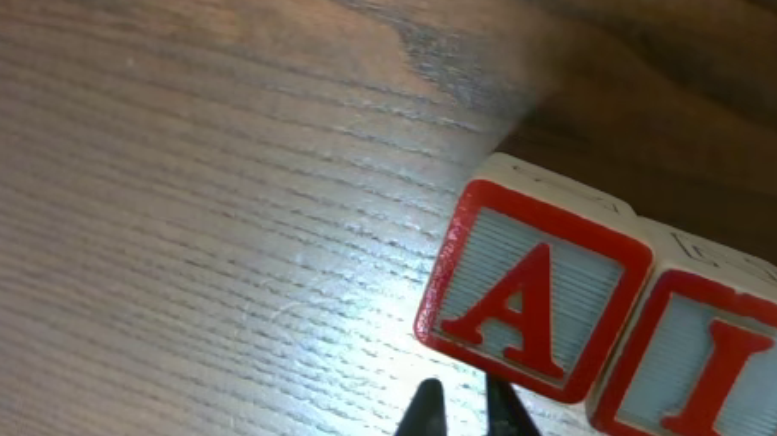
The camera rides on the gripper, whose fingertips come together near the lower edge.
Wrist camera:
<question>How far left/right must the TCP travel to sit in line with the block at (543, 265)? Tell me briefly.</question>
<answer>1.4 cm to the right, roughly.</answer>
